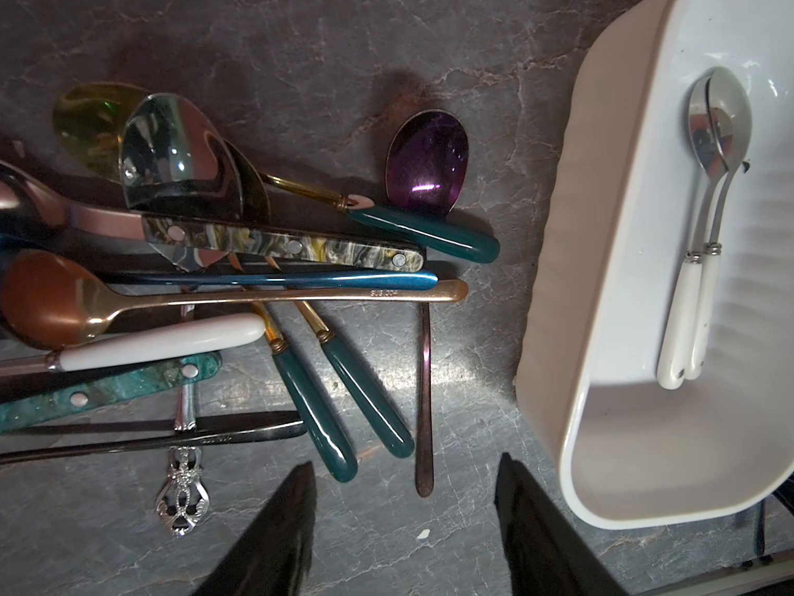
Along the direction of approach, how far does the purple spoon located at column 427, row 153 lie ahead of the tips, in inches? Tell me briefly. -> 3.7 inches in the pointing direction.
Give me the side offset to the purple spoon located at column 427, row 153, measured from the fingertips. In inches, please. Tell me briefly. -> Around 0.3 inches right.
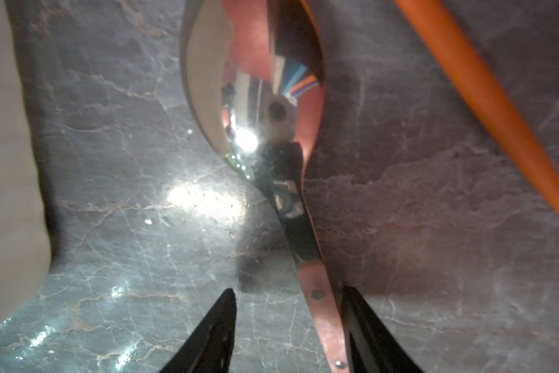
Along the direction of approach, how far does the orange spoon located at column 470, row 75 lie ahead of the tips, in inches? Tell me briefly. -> 0.3 inches in the pointing direction.
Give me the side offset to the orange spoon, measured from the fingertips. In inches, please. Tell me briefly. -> Around 2.2 inches right.
